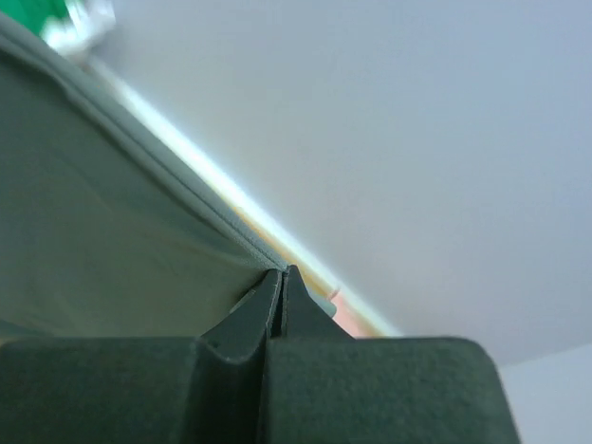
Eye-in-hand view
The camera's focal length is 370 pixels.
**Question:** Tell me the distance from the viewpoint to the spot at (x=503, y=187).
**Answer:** 46.8 cm

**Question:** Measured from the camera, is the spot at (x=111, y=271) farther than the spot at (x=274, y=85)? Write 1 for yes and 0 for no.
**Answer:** 0

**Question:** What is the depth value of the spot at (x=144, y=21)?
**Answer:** 63.7 cm

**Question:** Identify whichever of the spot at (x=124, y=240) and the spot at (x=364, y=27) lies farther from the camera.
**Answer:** The spot at (x=364, y=27)

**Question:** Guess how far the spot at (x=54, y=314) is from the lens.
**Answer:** 19.9 cm

